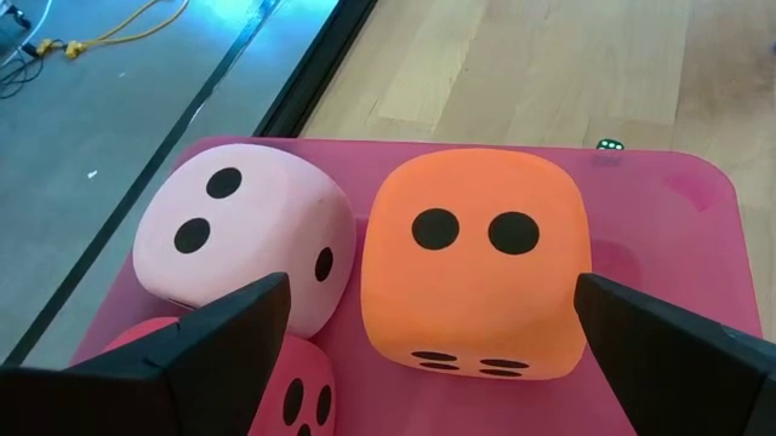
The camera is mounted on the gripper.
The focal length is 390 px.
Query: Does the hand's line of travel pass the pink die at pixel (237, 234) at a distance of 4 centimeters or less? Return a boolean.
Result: false
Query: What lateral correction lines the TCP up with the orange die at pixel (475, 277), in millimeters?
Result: right 18 millimeters
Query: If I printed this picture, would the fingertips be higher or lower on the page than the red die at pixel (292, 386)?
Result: higher
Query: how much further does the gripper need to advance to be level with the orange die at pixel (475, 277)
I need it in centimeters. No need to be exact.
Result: 2 centimeters
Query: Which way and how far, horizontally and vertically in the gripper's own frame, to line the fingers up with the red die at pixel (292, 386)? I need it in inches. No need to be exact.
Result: left 2 inches, then down 2 inches
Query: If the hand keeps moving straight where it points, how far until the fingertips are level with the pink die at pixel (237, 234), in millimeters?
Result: 54 millimeters
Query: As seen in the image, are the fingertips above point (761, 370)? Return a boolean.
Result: true
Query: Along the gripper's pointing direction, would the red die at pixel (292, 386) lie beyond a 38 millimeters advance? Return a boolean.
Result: false
